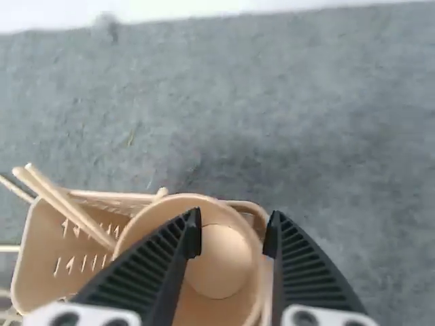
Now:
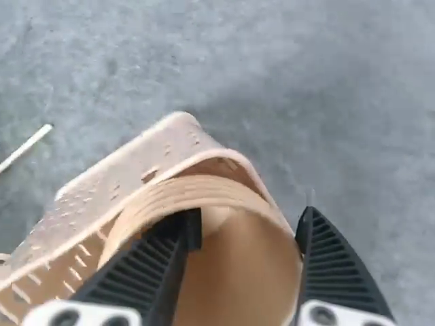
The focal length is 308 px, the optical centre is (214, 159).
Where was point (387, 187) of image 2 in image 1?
out of view
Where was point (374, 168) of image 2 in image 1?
out of view
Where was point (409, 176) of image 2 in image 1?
out of view
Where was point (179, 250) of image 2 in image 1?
on the gripper
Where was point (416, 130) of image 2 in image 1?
out of view
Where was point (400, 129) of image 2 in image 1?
out of view
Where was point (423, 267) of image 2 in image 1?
out of view
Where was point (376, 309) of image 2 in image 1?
on the gripper
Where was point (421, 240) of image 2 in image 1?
out of view
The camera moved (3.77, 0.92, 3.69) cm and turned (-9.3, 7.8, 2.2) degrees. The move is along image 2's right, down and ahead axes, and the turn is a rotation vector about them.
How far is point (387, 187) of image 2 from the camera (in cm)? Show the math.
In image 1: out of view, so can't triangulate
Depth ≈ 28.5 cm
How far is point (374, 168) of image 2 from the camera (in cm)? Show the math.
In image 1: out of view, so can't triangulate
Depth ≈ 28.6 cm
